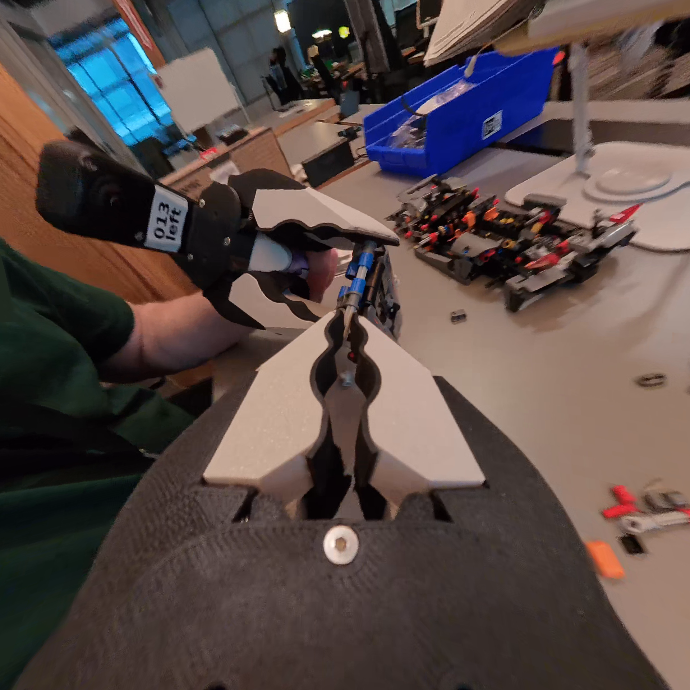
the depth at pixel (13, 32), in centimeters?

322.5 cm

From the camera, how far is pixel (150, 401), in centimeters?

29.9 cm

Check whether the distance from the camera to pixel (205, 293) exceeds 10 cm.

yes

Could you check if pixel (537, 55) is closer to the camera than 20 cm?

no

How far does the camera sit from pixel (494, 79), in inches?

18.4 in

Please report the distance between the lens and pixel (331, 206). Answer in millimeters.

162 mm

